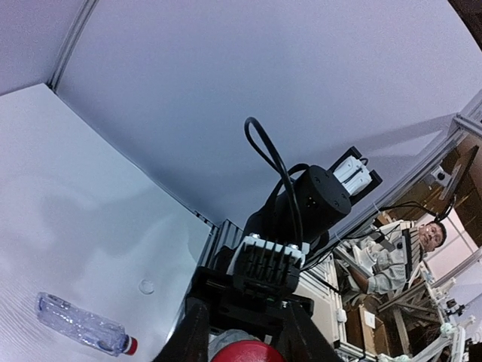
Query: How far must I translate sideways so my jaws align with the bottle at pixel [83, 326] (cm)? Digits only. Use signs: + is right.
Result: -24.4
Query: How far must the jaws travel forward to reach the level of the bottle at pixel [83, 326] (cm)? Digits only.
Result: 11.9
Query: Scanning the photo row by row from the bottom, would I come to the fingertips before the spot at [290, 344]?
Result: No
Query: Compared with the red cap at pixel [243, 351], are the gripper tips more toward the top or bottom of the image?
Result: Top
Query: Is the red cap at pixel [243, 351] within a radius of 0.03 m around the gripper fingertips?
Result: Yes
